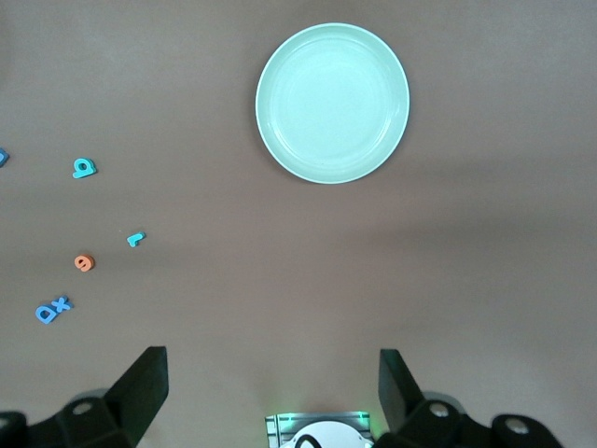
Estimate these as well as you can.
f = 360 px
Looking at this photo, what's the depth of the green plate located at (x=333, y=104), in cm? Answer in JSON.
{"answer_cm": 48.3}
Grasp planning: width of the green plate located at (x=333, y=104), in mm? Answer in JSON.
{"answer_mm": 198}
